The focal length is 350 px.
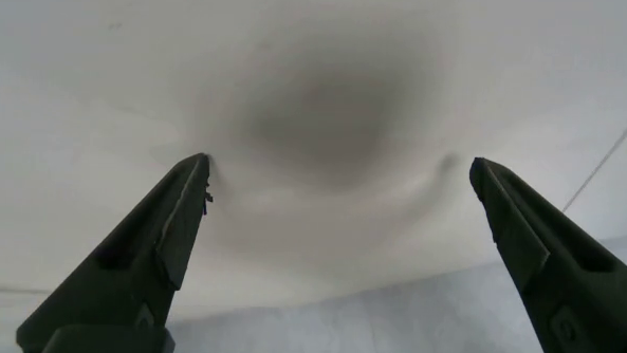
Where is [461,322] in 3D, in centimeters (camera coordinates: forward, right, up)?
(58.6, 25.1, -24.9)

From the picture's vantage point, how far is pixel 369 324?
2.134 ft

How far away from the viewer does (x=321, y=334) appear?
0.684 meters

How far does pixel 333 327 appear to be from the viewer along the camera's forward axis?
677mm

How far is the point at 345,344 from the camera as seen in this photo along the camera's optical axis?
2.165 feet

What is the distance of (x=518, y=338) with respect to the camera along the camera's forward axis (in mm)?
546

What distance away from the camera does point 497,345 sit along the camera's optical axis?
0.555m

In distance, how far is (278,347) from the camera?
715mm

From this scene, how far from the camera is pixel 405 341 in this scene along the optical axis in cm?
61.6

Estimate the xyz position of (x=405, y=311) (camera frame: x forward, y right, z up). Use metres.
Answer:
(0.630, 0.167, -0.246)

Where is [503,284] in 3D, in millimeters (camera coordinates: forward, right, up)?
(577, 318, -182)

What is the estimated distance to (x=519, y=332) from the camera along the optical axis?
0.547m
